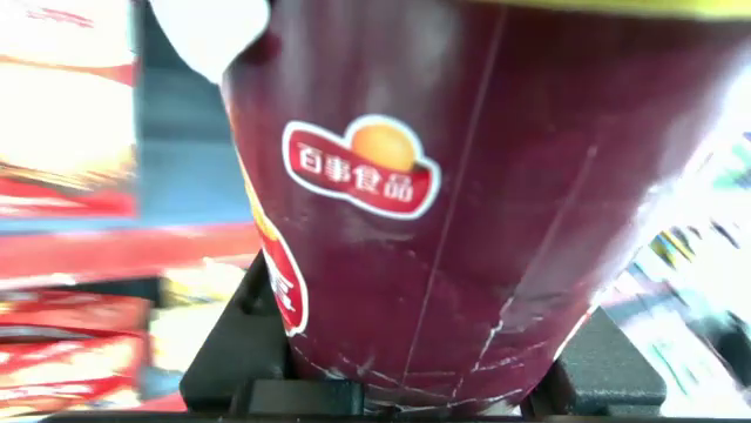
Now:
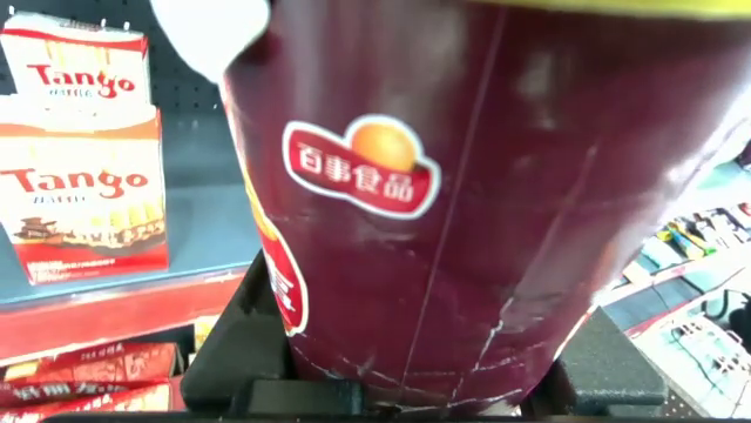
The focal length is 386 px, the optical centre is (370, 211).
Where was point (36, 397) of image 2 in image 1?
[5, 338]
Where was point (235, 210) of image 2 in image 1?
[210, 169]
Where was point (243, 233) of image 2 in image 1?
[215, 191]
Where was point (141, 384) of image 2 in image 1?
[107, 334]
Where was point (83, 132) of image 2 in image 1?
[45, 63]
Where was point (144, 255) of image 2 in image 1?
[109, 200]
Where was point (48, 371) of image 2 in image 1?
[18, 314]
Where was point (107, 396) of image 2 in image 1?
[75, 344]
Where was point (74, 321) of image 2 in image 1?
[30, 258]
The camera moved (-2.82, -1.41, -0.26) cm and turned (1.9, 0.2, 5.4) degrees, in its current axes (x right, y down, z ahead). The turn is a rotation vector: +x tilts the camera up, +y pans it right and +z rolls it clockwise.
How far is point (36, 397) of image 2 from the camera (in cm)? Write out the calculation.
Same point in image 1: (5, 338)
Lens distortion: small
Corrected for the turn = (5, 338) rotated by (-1.9, -0.2, -5.4) degrees = (12, 387)
Disparity in x = 12 − 36 = -24 px
Pixels from centre = 12 − 370 = -358 px
Depth = (focal length × move right − pixels from centre × move ahead) / disparity = (386 × (-2.82) − (-358) × (-0.26)) / (-24) = (-1088.52 − 93.08) / (-24) = -1181.6 / (-24) = 49.2 cm
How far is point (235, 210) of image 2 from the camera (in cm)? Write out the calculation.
Same point in image 1: (210, 169)
Lens distortion: small
Corrected for the turn = (210, 169) rotated by (-1.9, -0.2, -5.4) degrees = (206, 197)
Disparity in x = 206 − 235 = -29 px
Pixels from centre = 206 − 370 = -164 px
Depth = (focal length × move right − pixels from centre × move ahead) / disparity = (386 × (-2.82) − (-164) × (-0.26)) / (-29) = (-1088.52 − 42.64) / (-29) = -1131.16 / (-29) = 39.0 cm
